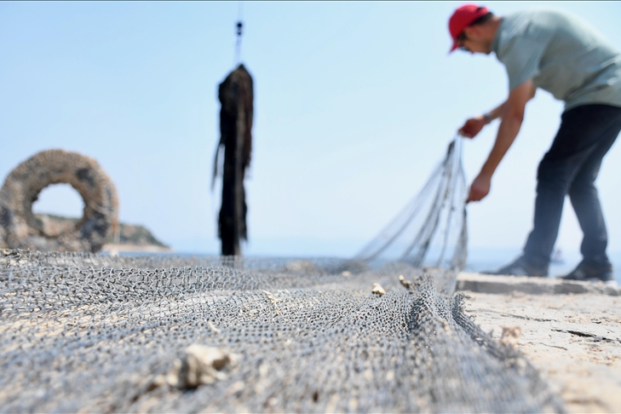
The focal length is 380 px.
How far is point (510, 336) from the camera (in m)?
1.13
